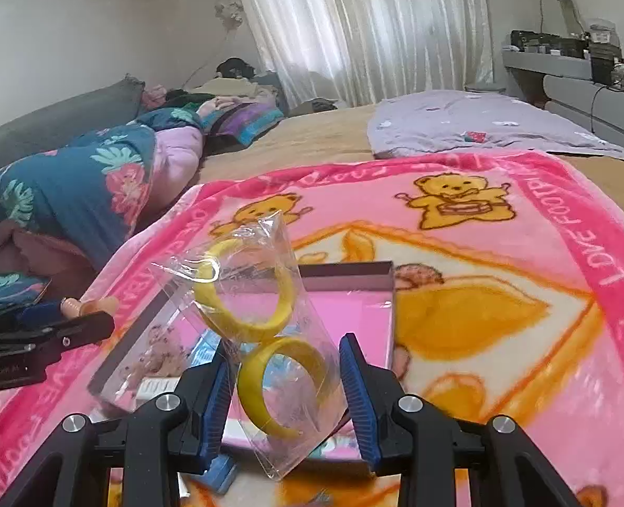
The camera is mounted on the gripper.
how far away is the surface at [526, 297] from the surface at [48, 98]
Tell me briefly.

222.2 cm

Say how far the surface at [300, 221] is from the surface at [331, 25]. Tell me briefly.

That's roughly 240.3 cm.

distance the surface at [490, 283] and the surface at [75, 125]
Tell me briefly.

Close to 192.1 cm.

